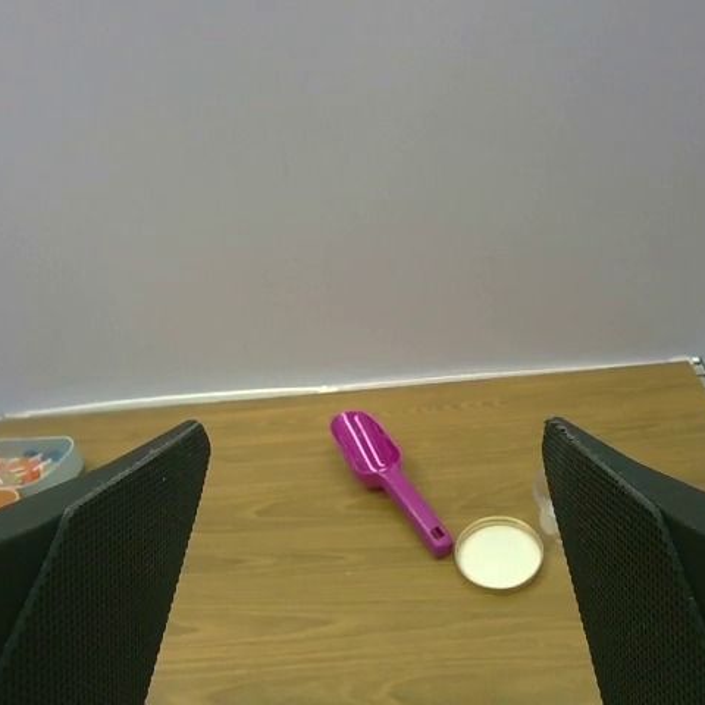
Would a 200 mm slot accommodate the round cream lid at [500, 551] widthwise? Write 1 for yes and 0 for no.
1
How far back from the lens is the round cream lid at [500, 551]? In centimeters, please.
57.0 cm or so.
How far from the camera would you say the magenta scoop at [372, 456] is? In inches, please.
Looks like 25.9 in.
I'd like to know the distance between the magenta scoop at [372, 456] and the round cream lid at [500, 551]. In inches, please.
About 7.0 in.
